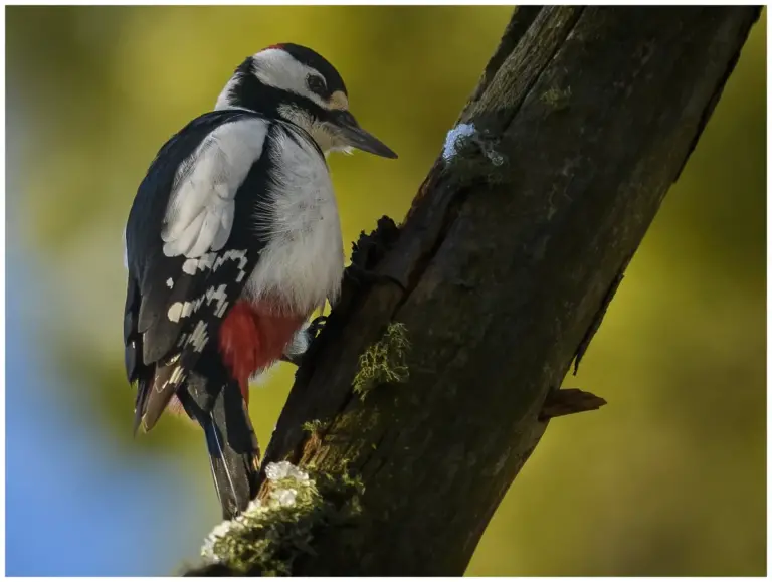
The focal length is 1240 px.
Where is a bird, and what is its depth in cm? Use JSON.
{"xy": [236, 252], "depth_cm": 53.0}
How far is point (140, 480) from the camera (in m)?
0.61
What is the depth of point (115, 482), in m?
0.59
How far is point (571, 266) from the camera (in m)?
0.49
